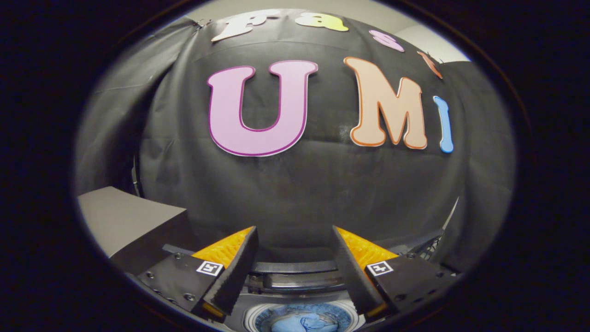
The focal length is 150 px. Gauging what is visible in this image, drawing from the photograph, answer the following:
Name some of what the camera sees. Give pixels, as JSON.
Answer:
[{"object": "lid", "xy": [295, 267]}, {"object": "washing machine", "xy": [258, 318]}]

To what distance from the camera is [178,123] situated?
12.91 inches

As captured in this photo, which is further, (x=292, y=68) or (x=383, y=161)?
(x=383, y=161)

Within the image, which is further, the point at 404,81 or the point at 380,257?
the point at 404,81

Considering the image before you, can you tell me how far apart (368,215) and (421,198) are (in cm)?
23.8

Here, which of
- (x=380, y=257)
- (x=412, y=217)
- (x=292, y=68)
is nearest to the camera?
(x=380, y=257)

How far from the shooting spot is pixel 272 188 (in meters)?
0.374

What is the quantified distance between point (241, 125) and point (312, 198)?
273mm

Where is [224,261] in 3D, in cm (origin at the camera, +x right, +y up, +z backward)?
(-5.1, -7.0, -7.7)

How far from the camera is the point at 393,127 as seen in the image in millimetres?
331

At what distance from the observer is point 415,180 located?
1.264 ft

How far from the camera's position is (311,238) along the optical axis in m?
0.403

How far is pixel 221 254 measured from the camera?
85 millimetres

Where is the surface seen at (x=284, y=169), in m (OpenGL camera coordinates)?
(-0.034, 0.007, -0.362)

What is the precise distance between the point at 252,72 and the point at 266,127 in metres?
0.183

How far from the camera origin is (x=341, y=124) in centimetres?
32.9

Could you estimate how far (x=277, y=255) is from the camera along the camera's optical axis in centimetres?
41.8

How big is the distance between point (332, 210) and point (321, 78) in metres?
0.392
